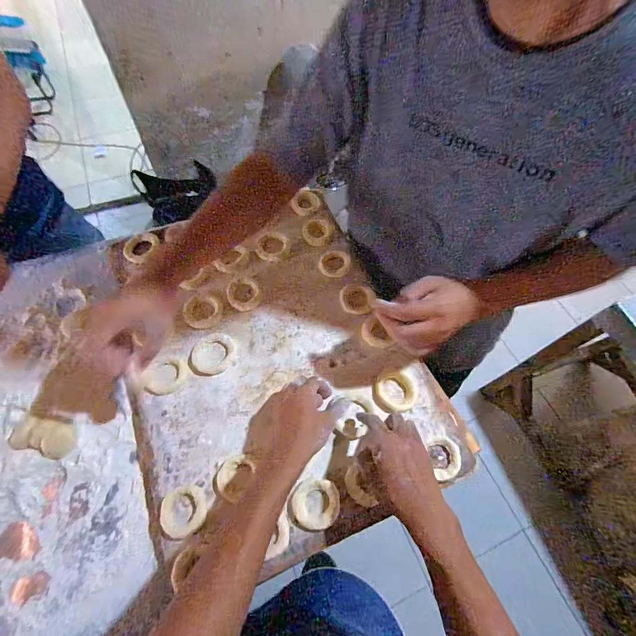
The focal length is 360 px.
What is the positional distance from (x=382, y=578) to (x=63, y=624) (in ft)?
1.78

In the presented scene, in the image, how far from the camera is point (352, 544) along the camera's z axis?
752 mm

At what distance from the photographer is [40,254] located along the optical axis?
25.63 inches

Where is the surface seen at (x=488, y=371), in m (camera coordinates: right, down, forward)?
(0.645, 0.203, 1.350)

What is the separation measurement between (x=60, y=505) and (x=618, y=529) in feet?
4.94

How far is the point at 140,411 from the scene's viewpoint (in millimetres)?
521

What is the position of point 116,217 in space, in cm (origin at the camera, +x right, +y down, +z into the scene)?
(-110.6, -55.2, 196.5)

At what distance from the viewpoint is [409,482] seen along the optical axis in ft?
1.29

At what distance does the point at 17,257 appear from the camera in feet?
2.03

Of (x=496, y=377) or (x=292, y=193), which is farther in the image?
(x=496, y=377)

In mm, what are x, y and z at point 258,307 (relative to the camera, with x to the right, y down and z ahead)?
(-99, -17, 601)

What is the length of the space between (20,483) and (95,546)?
0.431 ft

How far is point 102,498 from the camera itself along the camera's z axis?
1.577 ft

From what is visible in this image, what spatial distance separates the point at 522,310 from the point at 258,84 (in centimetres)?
140.6

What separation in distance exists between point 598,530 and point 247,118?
6.819ft

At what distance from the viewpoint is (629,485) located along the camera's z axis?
106.0 cm

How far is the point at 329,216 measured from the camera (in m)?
0.67

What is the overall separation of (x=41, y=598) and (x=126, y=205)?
194.9 centimetres

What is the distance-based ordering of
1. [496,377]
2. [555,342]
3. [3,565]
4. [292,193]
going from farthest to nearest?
[496,377] > [555,342] > [292,193] > [3,565]

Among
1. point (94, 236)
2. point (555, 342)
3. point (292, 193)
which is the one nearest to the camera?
point (292, 193)

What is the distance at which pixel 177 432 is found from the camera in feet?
1.65

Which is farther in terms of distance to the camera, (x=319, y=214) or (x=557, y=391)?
(x=557, y=391)
